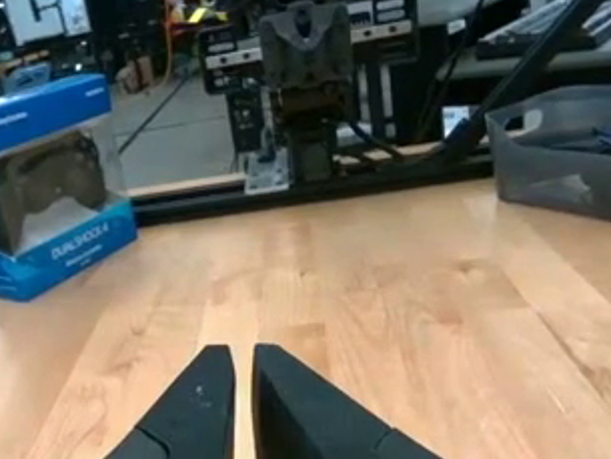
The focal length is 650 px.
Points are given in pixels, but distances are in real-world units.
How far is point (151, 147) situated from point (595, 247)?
15.419 ft

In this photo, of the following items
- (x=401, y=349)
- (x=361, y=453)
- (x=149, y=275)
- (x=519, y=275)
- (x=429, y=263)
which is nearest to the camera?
(x=361, y=453)

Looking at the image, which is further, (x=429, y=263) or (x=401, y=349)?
(x=429, y=263)

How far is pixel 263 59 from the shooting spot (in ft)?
1.831

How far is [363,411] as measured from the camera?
3.18 inches

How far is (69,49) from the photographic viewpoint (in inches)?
214.49

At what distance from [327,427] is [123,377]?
0.398m

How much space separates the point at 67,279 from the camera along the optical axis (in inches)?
24.67

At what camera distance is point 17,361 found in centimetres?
47.9

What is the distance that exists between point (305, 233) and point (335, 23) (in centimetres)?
20.9

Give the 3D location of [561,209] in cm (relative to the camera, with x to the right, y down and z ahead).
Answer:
(22.3, -1.6, 63.3)

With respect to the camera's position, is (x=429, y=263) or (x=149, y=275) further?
(x=149, y=275)

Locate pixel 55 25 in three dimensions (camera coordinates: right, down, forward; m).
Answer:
(-2.120, -1.745, 5.311)

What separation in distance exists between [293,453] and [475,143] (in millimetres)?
713

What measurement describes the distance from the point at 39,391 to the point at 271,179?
1.371 feet

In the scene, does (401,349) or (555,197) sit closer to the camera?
(401,349)

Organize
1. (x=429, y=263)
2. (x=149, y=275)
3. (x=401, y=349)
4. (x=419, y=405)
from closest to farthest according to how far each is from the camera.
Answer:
(x=419, y=405) < (x=401, y=349) < (x=429, y=263) < (x=149, y=275)

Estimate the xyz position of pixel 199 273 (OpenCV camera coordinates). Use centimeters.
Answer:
(-10.1, 4.1, 60.4)

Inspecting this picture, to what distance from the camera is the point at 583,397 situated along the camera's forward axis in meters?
0.377

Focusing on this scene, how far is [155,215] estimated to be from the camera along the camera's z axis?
753mm

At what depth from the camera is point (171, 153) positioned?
15.501 feet

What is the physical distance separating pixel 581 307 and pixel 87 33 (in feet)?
18.681

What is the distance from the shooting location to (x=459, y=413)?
37.3cm
